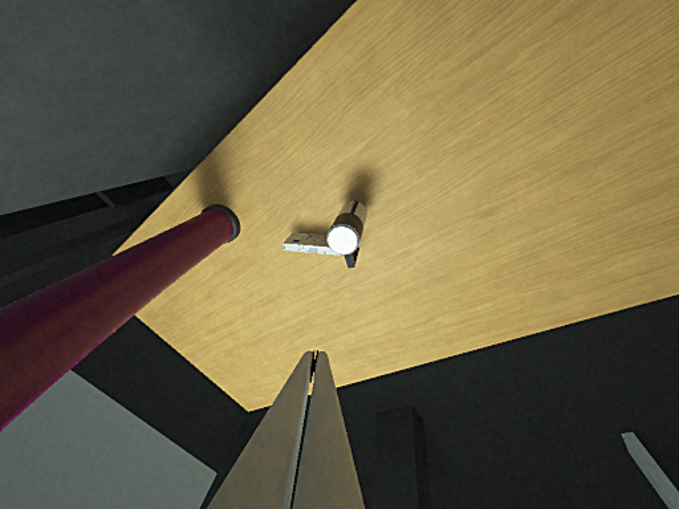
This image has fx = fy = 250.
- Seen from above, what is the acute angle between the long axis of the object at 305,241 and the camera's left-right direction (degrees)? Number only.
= 0
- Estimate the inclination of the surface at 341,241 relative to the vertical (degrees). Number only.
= 90
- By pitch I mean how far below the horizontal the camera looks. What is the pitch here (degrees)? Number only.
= 60
